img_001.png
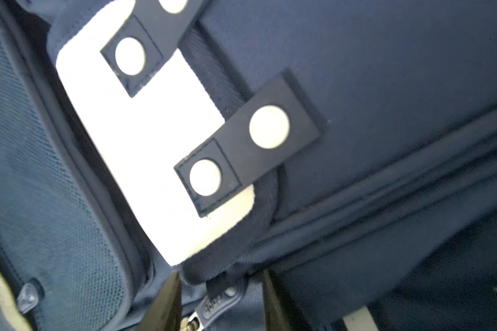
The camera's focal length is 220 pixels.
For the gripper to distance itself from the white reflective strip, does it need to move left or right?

Left

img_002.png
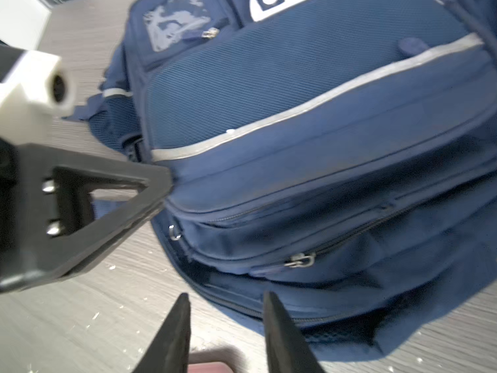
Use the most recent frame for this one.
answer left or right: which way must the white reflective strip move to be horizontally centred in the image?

Left

